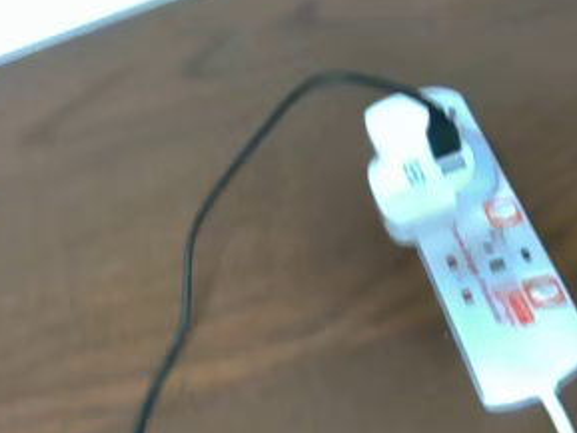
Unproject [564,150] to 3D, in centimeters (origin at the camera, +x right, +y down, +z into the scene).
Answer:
(17.8, -4.2, 41.4)

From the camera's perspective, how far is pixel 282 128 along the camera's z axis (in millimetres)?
473

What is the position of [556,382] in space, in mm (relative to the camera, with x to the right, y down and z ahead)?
(139, 86, 324)

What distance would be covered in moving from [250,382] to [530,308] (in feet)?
0.541

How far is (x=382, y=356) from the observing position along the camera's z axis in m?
0.369

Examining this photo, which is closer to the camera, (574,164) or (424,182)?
(424,182)

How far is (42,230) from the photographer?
1.563ft

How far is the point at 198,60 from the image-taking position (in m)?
0.529

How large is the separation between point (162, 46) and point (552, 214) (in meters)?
0.335

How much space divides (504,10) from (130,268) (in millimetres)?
327

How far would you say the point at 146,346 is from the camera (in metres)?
0.408

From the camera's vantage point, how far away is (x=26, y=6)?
55.3 cm

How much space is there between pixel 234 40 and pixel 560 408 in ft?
1.200

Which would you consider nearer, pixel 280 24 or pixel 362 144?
pixel 362 144

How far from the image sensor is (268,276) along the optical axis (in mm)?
413

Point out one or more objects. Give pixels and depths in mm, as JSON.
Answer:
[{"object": "socket", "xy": [486, 268], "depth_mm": 357}, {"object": "white adapter", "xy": [406, 160], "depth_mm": 364}]

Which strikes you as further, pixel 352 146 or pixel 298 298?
pixel 352 146

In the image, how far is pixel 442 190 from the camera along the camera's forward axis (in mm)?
352
